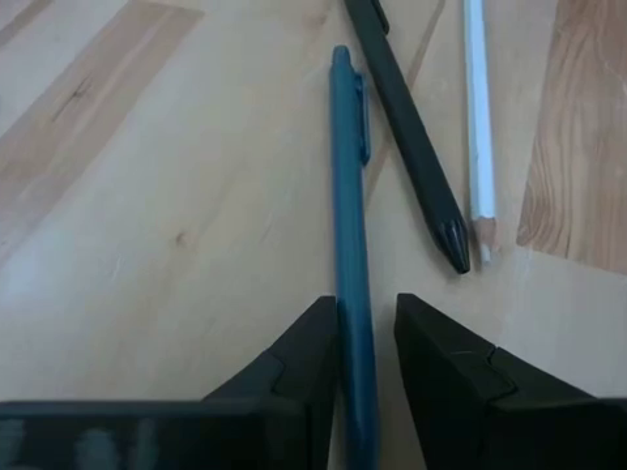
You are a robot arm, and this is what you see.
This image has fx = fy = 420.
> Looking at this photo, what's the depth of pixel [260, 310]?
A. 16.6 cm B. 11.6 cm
B
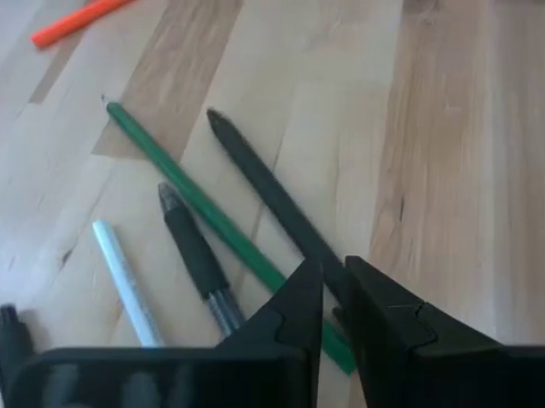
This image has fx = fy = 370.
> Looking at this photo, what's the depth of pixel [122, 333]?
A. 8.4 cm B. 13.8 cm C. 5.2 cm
B
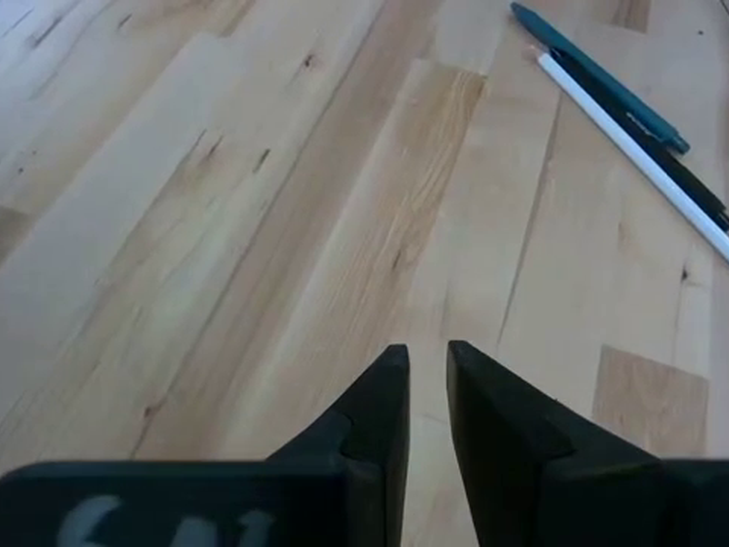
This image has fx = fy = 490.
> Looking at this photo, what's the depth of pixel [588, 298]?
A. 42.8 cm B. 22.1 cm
B
